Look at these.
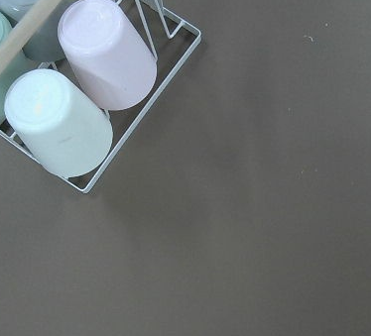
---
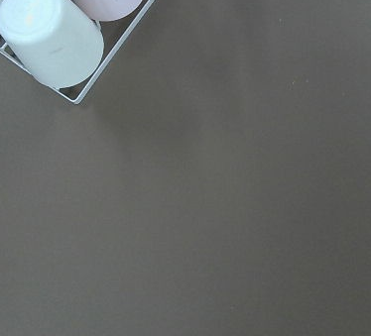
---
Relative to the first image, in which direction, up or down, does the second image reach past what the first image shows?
down

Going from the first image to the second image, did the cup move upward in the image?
yes

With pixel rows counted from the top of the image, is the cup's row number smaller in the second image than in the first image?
yes

